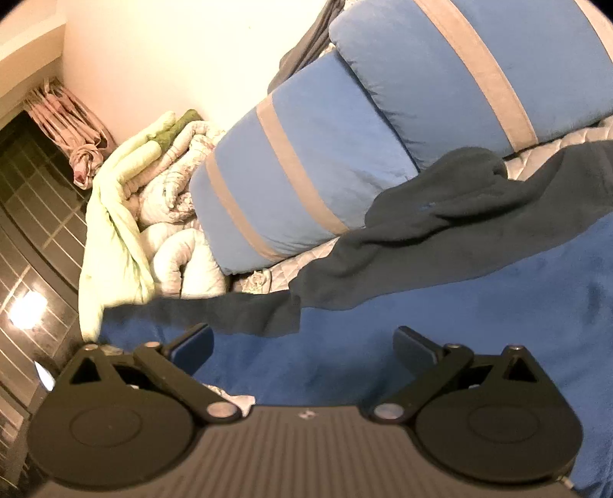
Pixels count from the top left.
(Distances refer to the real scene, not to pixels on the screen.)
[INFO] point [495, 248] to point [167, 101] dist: 1.234 meters
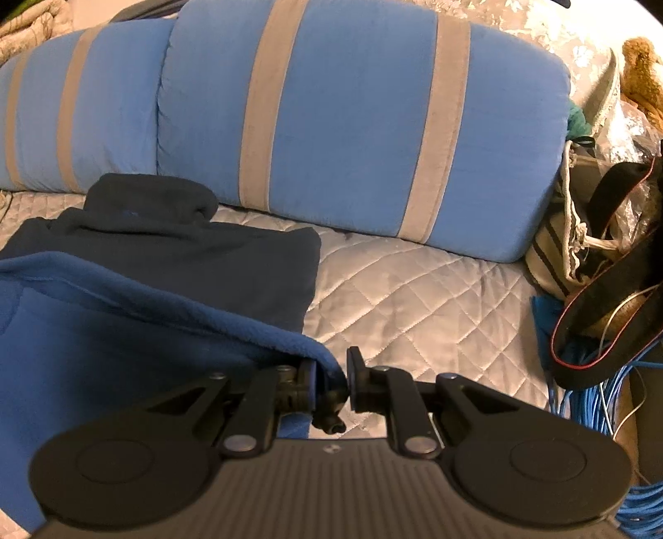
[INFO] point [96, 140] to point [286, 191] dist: 0.341 meters
